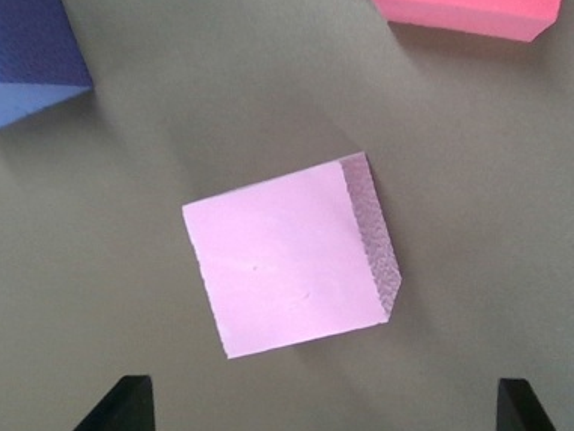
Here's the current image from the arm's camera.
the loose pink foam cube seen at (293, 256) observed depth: 0.210 metres.
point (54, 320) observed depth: 0.311 metres.
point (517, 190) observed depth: 0.240 metres.
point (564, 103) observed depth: 0.229 metres.
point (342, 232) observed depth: 0.204 metres.
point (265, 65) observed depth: 0.259 metres.
